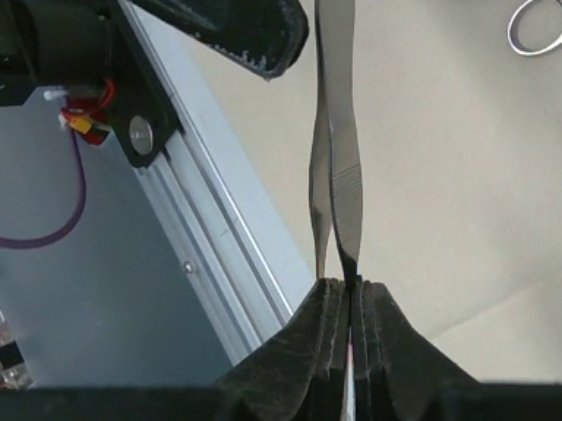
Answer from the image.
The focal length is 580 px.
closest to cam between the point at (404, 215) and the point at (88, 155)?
the point at (404, 215)

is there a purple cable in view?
yes, a purple cable curves along the left side.

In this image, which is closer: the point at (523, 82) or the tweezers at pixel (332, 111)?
the tweezers at pixel (332, 111)

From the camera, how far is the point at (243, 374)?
8.3 centimetres

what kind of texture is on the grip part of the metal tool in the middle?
it has fine ridges running across it.

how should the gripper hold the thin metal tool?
gently but firmly, without bending its arms

